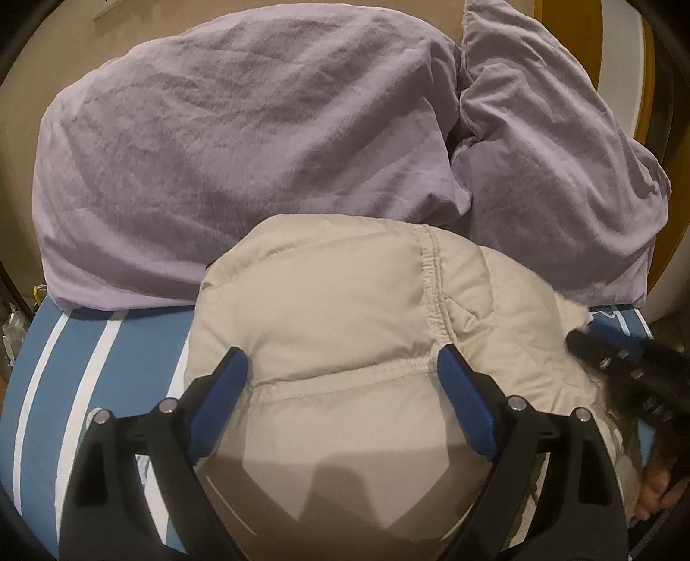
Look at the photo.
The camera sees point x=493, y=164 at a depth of 21.4 cm.
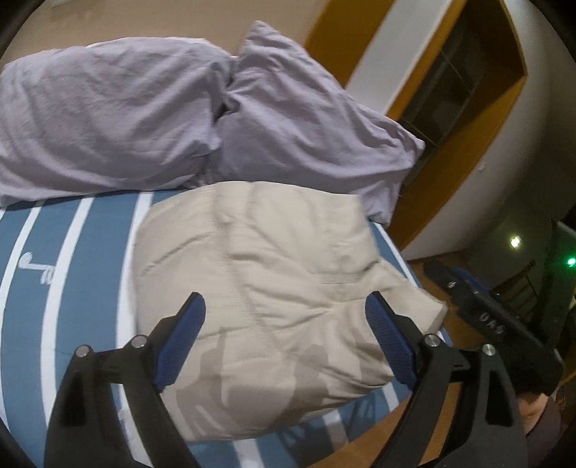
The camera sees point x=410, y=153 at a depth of 64.8 cm.
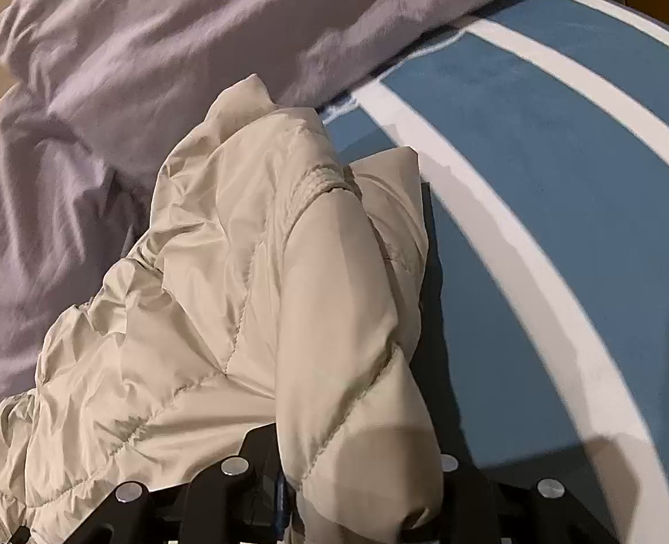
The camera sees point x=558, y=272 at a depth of 14.2 cm.
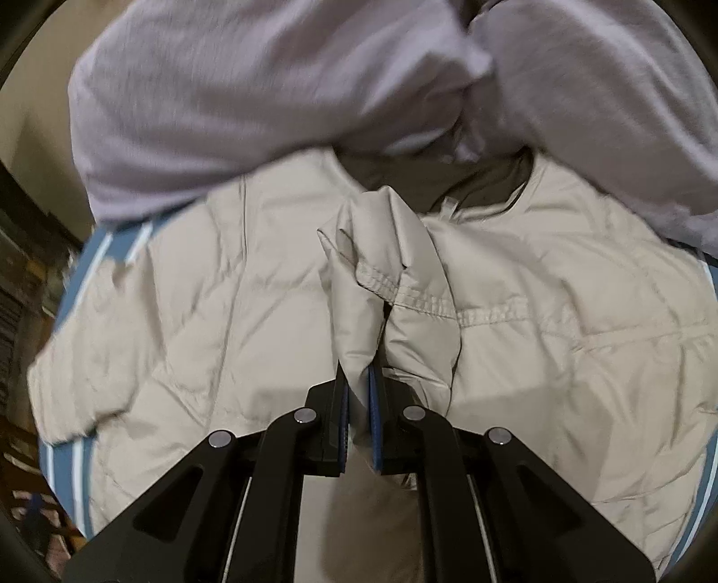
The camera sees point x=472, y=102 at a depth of 19.5 cm.
